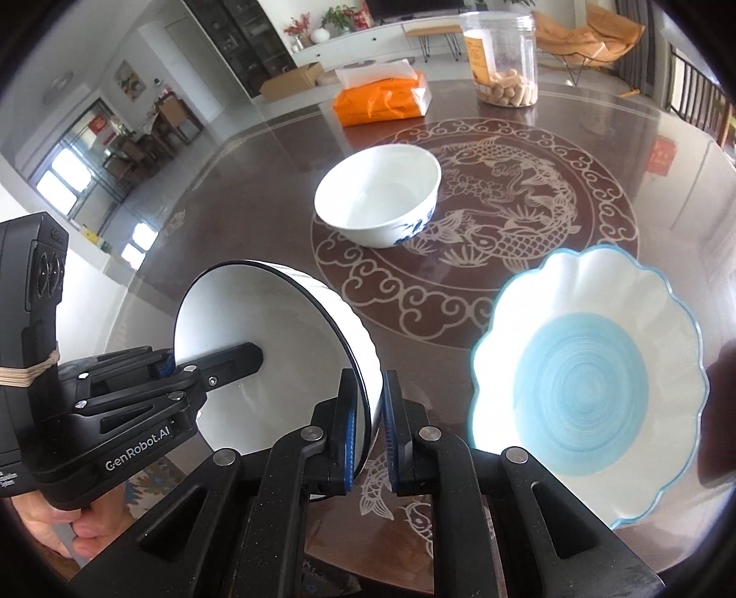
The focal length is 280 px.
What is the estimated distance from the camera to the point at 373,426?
0.305ft

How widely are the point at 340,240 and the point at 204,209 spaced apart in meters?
0.34

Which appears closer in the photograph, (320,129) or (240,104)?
(320,129)

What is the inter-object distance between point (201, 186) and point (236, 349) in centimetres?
56.3

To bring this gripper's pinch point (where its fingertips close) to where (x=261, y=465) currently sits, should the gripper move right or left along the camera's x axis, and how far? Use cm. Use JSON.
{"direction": "left", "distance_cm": 3.0}

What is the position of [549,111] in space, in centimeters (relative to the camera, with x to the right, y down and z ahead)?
(28.3, -29.4, 28.6)

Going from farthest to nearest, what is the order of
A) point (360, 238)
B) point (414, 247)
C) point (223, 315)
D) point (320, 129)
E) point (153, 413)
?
1. point (320, 129)
2. point (414, 247)
3. point (360, 238)
4. point (223, 315)
5. point (153, 413)

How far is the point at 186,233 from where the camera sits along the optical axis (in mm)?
439

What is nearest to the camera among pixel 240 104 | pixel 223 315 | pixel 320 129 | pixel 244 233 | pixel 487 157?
pixel 223 315

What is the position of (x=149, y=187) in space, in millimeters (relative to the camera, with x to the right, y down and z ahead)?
(-3084, -1680, 2951)

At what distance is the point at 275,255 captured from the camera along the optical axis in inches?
12.22

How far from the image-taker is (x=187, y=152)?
283.6 centimetres

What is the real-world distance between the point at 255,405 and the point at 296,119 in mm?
595

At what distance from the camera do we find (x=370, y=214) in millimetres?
262

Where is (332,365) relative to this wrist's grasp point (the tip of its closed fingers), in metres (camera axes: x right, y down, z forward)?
(-0.016, -0.006, 0.008)

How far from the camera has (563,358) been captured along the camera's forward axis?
0.16 metres

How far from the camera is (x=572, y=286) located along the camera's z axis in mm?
155

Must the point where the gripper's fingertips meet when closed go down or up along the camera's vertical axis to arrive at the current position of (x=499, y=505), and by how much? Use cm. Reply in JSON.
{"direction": "down", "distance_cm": 1.7}

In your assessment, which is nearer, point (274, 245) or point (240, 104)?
point (274, 245)

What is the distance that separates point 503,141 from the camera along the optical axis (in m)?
0.28

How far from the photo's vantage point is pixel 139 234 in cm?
245.5

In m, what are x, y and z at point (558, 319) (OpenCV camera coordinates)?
(0.138, 0.010, 0.167)

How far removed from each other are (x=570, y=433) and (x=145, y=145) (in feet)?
15.63

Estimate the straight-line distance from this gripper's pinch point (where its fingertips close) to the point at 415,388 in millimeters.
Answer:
79

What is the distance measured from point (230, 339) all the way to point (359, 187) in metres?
0.19

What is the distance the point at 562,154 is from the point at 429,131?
0.599ft

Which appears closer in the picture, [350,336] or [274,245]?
[350,336]
